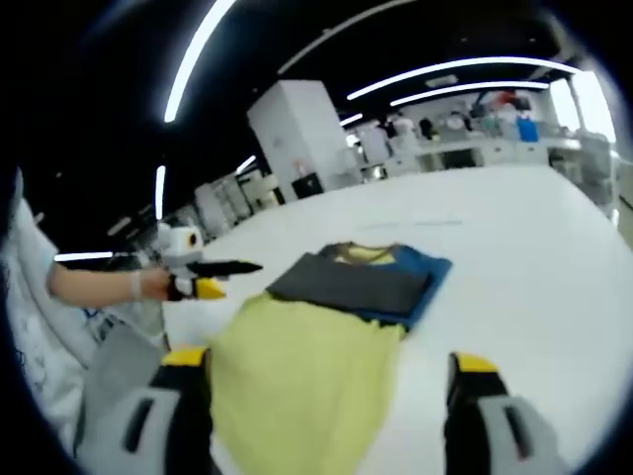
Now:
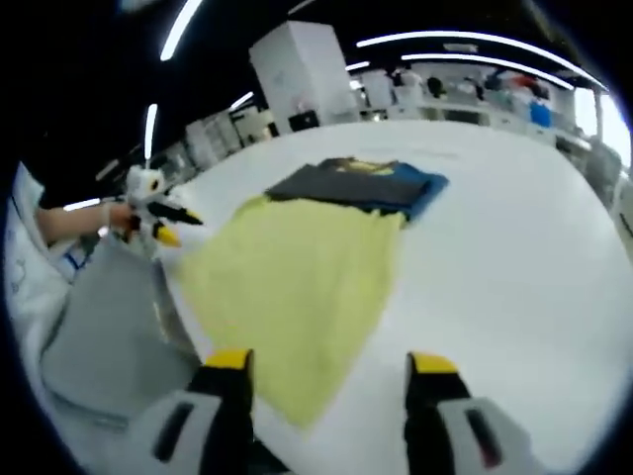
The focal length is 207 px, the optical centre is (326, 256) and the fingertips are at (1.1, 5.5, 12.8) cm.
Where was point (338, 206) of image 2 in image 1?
[337, 312]
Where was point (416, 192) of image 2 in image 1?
[416, 294]
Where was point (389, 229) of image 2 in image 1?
[388, 344]
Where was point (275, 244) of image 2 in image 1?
[277, 360]
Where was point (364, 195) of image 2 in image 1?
[362, 301]
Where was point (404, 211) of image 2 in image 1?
[402, 322]
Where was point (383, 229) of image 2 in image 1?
[382, 345]
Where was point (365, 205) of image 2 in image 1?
[364, 313]
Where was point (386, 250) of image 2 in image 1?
[384, 372]
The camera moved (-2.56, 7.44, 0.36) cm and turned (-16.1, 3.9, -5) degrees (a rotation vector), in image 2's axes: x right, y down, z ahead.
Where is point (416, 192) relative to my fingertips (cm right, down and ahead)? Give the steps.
Match in image 1: (416, 294)
Lens distortion: too large to triangulate
Depth by eye ≈ 25.9 cm
Right of the camera ≈ 12.5 cm
Down from the camera ≈ -8.9 cm
From the fingertips = (right, down, depth) - fingertips = (12.5, -8.9, 25.9) - (1.1, 5.5, 12.8) = (11.4, -14.4, 13.1) cm
Between the fingers? no
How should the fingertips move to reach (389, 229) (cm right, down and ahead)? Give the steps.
Match in image 1: (388, 344)
Lens distortion: too large to triangulate
Depth by eye ≈ 22.8 cm
Right of the camera ≈ 7.2 cm
Down from the camera ≈ -3.2 cm
From the fingertips = (right, down, depth) - fingertips = (7.2, -3.2, 22.8) - (1.1, 5.5, 12.8) = (6.1, -8.7, 10.0) cm
Between the fingers? no
